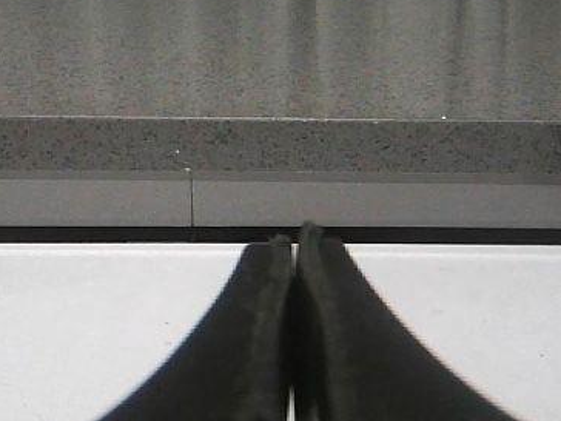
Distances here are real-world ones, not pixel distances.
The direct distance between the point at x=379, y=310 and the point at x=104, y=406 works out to 334 mm.
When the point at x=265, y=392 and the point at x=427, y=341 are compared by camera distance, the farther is the point at x=427, y=341.
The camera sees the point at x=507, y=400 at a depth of 407 mm.
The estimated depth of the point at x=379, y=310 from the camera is 97 mm.
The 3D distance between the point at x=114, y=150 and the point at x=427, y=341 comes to 238 mm.
